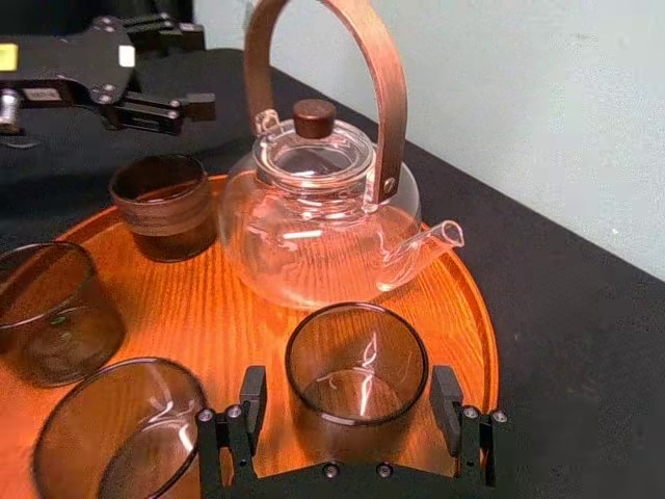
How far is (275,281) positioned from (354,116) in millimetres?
346

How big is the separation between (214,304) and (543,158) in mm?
304

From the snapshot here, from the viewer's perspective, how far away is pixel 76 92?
11.10 inches

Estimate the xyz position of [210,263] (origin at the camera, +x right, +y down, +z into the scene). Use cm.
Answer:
(-9.8, 0.6, 32.3)

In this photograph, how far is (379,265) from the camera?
252 millimetres

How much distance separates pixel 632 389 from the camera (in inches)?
9.60

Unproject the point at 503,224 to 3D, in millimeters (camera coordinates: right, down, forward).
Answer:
(151, -28, 365)

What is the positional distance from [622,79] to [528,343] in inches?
7.76

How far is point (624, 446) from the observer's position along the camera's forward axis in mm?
219

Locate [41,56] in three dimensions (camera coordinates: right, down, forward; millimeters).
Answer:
(-201, -136, 277)

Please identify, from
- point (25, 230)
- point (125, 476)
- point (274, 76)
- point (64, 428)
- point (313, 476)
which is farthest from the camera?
point (274, 76)

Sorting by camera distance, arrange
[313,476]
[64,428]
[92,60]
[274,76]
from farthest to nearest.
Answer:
[274,76] → [92,60] → [64,428] → [313,476]

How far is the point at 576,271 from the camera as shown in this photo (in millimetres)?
319

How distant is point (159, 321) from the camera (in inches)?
11.02

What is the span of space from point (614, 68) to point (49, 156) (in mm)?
548

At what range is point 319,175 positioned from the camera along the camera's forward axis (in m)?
0.245

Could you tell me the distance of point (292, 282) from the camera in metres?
0.259

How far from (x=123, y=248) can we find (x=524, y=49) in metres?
0.368

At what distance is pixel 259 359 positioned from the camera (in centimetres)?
25.7

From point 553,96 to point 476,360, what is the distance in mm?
227

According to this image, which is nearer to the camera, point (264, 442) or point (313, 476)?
point (313, 476)

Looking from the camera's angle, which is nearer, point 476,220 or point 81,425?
point 81,425

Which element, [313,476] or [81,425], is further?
[81,425]
